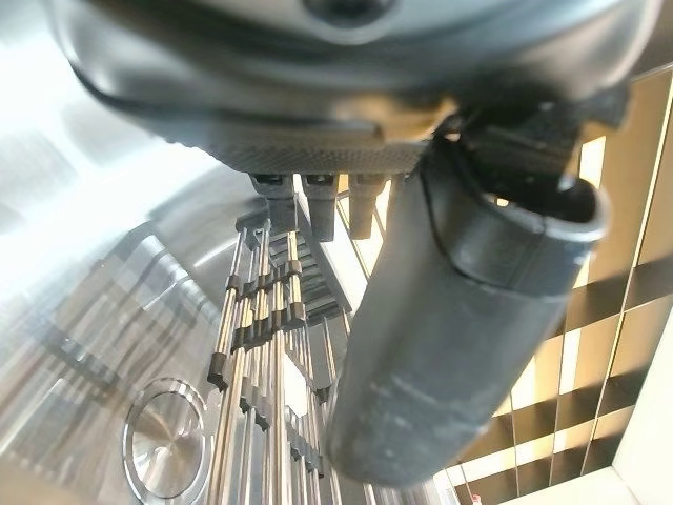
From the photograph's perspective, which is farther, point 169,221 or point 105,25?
point 169,221

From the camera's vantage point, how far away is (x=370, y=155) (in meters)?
0.068

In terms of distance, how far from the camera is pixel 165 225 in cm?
45.0

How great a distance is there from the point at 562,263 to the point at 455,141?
27 mm

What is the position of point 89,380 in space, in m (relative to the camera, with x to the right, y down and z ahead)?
(-0.278, 0.124, 0.341)

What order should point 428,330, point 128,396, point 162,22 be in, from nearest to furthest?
point 162,22
point 428,330
point 128,396

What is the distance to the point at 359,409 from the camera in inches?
3.35

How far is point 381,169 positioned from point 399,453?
74mm

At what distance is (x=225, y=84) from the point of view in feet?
0.161

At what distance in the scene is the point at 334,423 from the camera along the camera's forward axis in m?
0.096

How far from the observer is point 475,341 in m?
0.064

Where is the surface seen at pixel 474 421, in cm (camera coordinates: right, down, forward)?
(3.0, 3.8, 7.8)

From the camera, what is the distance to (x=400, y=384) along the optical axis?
0.245 feet

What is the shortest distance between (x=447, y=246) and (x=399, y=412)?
4.6 centimetres

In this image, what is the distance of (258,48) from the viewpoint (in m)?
0.044

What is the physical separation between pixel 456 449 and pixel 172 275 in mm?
494

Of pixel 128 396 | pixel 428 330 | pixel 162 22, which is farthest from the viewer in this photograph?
pixel 128 396

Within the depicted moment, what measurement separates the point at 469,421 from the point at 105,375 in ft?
1.379

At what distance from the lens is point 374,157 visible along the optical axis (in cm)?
6.9

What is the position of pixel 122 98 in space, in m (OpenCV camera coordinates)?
(-0.038, -0.028, 0.054)

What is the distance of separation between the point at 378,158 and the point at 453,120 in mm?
19

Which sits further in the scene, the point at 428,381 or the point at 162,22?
the point at 428,381
